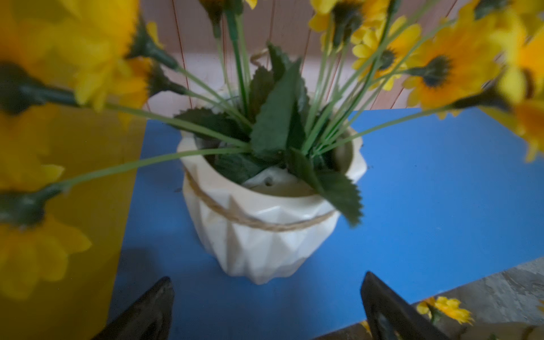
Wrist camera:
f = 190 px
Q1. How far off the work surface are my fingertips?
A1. 2.9 cm.

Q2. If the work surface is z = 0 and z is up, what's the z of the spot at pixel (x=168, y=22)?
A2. 2.9 cm.

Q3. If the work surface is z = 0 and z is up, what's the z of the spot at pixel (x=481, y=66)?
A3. 10.9 cm.

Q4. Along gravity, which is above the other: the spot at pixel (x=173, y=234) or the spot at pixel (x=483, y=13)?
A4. The spot at pixel (x=483, y=13).

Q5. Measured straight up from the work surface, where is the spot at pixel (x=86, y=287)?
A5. 2.0 cm.

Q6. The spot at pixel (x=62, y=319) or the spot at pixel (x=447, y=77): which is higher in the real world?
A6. The spot at pixel (x=447, y=77).

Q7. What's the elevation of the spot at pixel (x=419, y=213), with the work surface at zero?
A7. 0.0 cm.

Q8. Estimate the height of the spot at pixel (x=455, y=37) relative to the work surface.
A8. 11.3 cm.

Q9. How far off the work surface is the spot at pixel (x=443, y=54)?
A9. 10.7 cm.

